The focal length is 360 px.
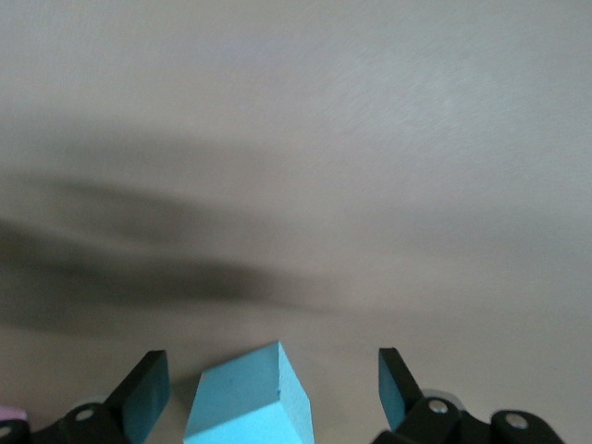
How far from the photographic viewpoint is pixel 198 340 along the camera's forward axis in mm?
243

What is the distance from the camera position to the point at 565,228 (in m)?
0.238

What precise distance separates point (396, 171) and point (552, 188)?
10.5 centimetres

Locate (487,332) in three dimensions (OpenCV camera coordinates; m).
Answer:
(0.137, 0.079, 0.257)

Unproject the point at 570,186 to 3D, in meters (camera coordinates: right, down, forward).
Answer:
(0.177, -0.024, 0.230)

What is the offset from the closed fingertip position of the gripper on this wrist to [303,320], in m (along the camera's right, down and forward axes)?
(0.015, 0.007, 0.081)

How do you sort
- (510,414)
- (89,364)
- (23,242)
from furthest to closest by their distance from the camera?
(89,364), (23,242), (510,414)

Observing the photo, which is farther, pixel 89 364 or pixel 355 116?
pixel 89 364

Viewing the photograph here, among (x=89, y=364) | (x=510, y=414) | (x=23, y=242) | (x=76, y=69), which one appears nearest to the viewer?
(x=510, y=414)

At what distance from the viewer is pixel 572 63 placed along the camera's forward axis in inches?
8.19

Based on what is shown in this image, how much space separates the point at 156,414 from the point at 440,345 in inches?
7.84

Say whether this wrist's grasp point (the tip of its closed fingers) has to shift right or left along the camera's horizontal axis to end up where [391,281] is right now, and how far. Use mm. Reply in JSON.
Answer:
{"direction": "right", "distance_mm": 74}

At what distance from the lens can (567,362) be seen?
0.885ft

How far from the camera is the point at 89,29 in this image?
0.613ft

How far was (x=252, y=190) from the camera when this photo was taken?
0.217 m

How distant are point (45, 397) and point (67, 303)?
0.076 meters

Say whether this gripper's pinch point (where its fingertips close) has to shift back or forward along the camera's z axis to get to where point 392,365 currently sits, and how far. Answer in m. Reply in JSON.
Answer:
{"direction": "back", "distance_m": 0.033}

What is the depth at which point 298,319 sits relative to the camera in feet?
0.800

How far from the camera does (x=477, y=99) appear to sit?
21.0cm

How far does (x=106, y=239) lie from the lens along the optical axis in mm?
219

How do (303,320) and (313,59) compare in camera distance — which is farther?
(303,320)

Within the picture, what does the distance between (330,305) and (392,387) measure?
0.385 feet

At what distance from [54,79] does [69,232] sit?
0.288 feet

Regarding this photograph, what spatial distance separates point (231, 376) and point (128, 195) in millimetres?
131

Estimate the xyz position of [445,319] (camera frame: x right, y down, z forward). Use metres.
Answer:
(0.104, 0.068, 0.252)

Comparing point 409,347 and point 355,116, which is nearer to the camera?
point 355,116

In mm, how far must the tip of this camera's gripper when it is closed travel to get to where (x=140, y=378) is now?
60
